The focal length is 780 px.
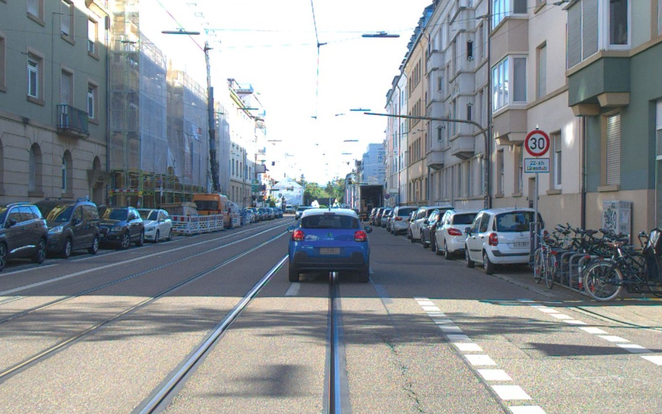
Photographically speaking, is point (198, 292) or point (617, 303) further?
point (198, 292)

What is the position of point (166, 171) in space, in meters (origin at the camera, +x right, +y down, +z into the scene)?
(-10.23, -2.12, 48.95)

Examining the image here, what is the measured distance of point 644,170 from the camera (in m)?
19.4

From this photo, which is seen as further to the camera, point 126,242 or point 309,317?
point 126,242

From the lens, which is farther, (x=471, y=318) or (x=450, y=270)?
(x=450, y=270)

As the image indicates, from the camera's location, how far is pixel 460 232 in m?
24.7

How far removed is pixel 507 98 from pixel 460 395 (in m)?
26.0

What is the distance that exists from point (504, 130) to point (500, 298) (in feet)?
64.7

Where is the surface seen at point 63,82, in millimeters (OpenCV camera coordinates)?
(-12327, -5495, 36325)

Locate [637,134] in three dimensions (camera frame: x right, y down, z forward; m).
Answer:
(7.86, -1.77, 19.79)

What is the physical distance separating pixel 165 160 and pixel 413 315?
3953 cm

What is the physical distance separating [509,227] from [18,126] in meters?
20.4

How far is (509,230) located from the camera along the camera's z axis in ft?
62.4

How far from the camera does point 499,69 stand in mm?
32850

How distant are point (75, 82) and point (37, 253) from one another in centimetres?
1674

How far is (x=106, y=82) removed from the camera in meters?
42.4

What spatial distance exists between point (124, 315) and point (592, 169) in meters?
16.5

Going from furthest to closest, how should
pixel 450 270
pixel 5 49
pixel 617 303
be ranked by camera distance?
pixel 5 49 → pixel 450 270 → pixel 617 303

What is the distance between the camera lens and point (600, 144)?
22490 mm

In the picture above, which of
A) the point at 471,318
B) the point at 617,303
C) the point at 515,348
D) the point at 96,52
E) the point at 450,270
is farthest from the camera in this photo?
the point at 96,52

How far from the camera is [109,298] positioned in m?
13.0

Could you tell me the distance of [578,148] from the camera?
2461cm

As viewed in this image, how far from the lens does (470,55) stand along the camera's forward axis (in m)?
42.4
